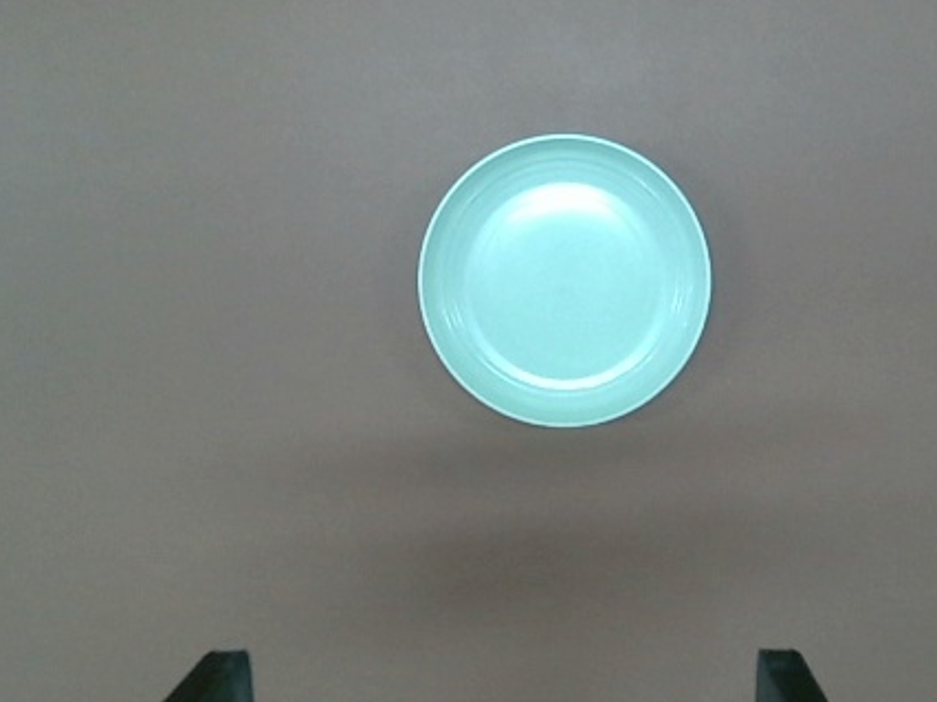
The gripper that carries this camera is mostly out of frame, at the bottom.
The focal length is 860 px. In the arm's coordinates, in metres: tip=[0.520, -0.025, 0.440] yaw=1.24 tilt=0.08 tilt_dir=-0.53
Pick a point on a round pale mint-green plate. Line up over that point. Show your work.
Round pale mint-green plate: at (566, 260)
Spot straight below the gripper: (556, 332)
Gap right in the image ≈ 0.007 m
Gap up in the image ≈ 0.049 m
Image right, in the arm's axes = (cos(yaw), sin(yaw)) = (cos(1.24), sin(1.24)) = (0.325, 0.946)
Image up, in the arm's axes = (-sin(yaw), cos(yaw)) = (-0.946, 0.325)
Move = gap right × image right + gap up × image up = 0.007 × (0.325, 0.946) + 0.049 × (-0.946, 0.325) = (-0.044, 0.023) m
New position = tip + move = (0.520, -0.025) + (-0.044, 0.023) = (0.476, -0.002) m
Distance to move = √((-0.044)² + 0.023²) = 0.050 m
Already lined up (within 0.02 m)? 0.050 ≥ 0.02, so no
